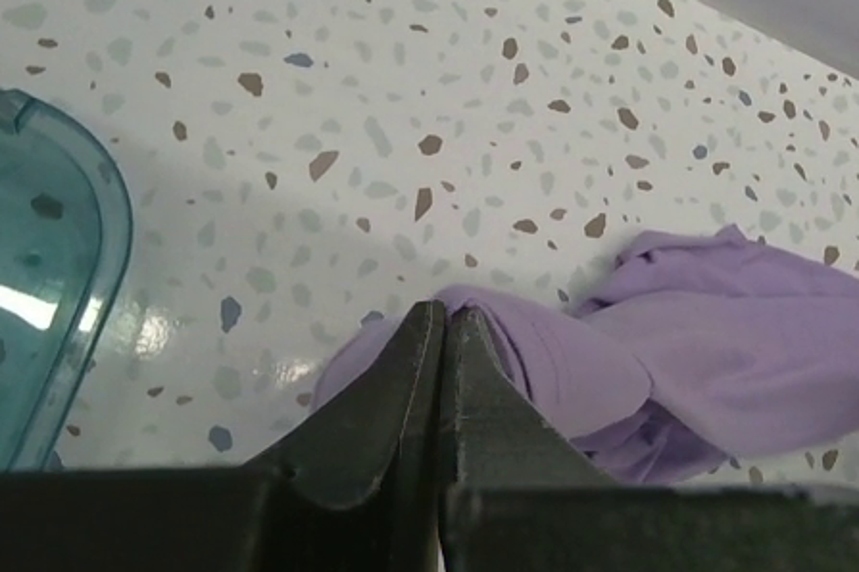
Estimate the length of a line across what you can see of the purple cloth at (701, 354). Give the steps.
Actual size ≈ 16.0 cm
Endpoints: (670, 234), (728, 455)
Size in pixels = √((728 − 670)² + (455 − 234)²) = 228 px
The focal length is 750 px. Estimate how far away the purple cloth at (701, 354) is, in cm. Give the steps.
Distance = focal length × actual size ÷ size in pixels = 750 × 16.0 ÷ 228 = 52.6 cm
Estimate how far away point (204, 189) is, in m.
0.48
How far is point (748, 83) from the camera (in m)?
0.68
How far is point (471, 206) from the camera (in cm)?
54.0
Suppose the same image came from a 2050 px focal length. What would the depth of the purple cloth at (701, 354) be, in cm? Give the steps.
Distance = focal length × actual size ÷ size in pixels = 2050 × 16.0 ÷ 228 = 143.9 cm
